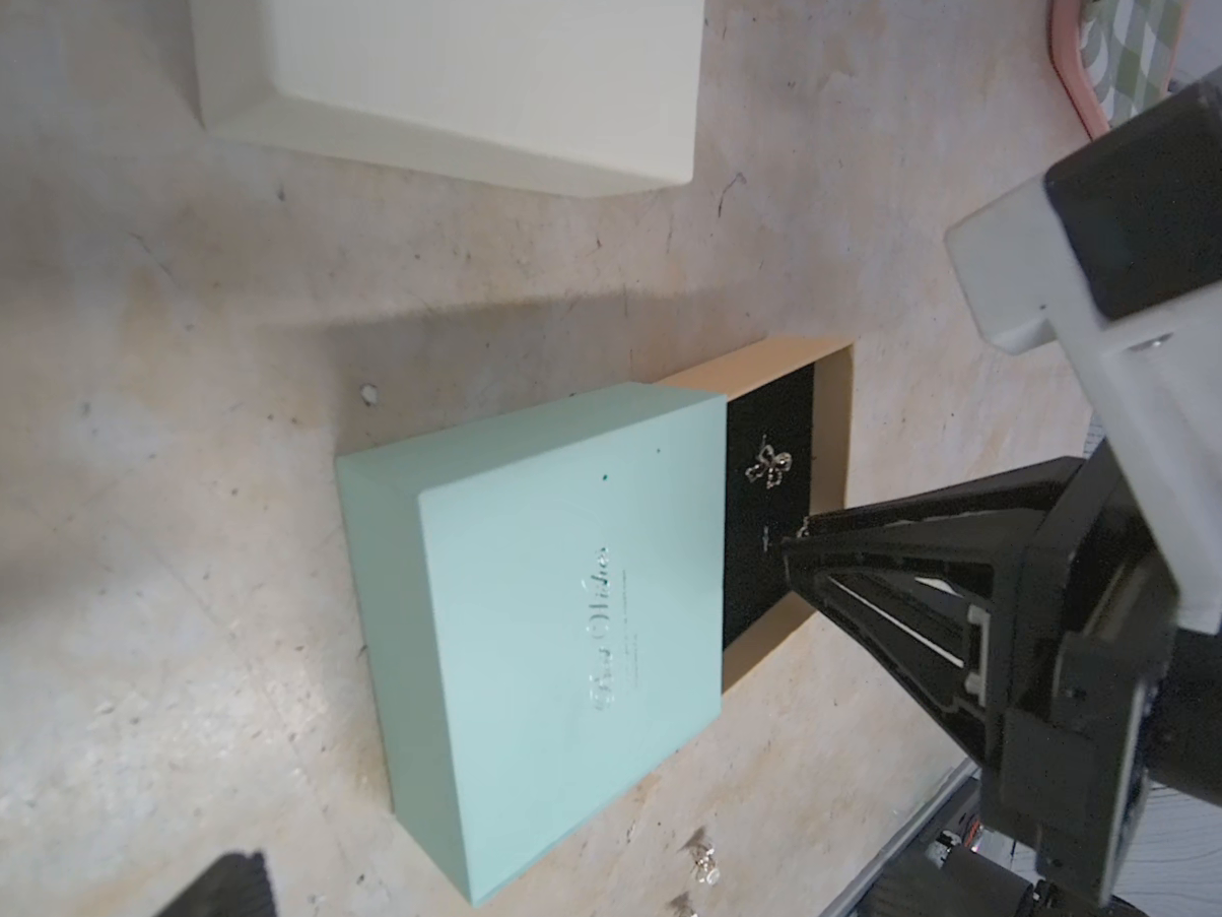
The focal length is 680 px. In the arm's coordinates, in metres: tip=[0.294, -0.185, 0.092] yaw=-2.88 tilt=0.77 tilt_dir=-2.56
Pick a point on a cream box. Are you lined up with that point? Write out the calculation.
Cream box: pixel (443, 3)
Going straight down, the gripper lands at: (312, 661)
Gap right in the picture: about 0.015 m
Gap up in the picture: about 0.115 m
Picture right, in the arm's axes = (cos(yaw), sin(yaw)) = (cos(-2.88), sin(-2.88)) = (-0.966, -0.259)
Picture up, in the arm's axes = (-sin(yaw), cos(yaw)) = (0.259, -0.966)
Move = gap right * picture right + gap up * picture up = 0.015 * (-0.966, -0.259) + 0.115 * (0.259, -0.966) = (0.015, -0.115) m
New position = tip + move = (0.294, -0.185) + (0.015, -0.115) = (0.309, -0.300) m
Distance to move = sqrt(0.015^2 + (-0.115)^2) = 0.116 m
Lined up (within 0.02 m)? 0.116 >= 0.02, so no
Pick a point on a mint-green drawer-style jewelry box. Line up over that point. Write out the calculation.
Mint-green drawer-style jewelry box: pixel (546, 603)
Going straight down, the gripper lands at: (312, 661)
Gap right in the picture: about 0.036 m
Gap up in the picture: about 0.014 m
Picture right, in the arm's axes = (cos(yaw), sin(yaw)) = (cos(-2.88), sin(-2.88)) = (-0.966, -0.259)
Picture up, in the arm's axes = (-sin(yaw), cos(yaw)) = (0.259, -0.966)
Move = gap right * picture right + gap up * picture up = 0.036 * (-0.966, -0.259) + 0.014 * (0.259, -0.966) = (-0.031, -0.023) m
New position = tip + move = (0.294, -0.185) + (-0.031, -0.023) = (0.263, -0.208) m
Distance to move = sqrt((-0.031)^2 + (-0.023)^2) = 0.039 m
Lined up to begin with (within 0.02 m)? 0.039 >= 0.02, so no
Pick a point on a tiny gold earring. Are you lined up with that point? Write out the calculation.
Tiny gold earring: pixel (808, 526)
Going straight down, the gripper lands at: (312, 661)
Gap right in the picture: about 0.146 m
Gap up in the picture: about 0.008 m
Picture right, in the arm's axes = (cos(yaw), sin(yaw)) = (cos(-2.88), sin(-2.88)) = (-0.966, -0.259)
Picture up, in the arm's axes = (-sin(yaw), cos(yaw)) = (0.259, -0.966)
Move = gap right * picture right + gap up * picture up = 0.146 * (-0.966, -0.259) + 0.008 * (0.259, -0.966) = (-0.139, -0.046) m
New position = tip + move = (0.294, -0.185) + (-0.139, -0.046) = (0.155, -0.231) m
Distance to move = sqrt((-0.139)^2 + (-0.046)^2) = 0.146 m
Lined up (within 0.02 m)? 0.146 >= 0.02, so no
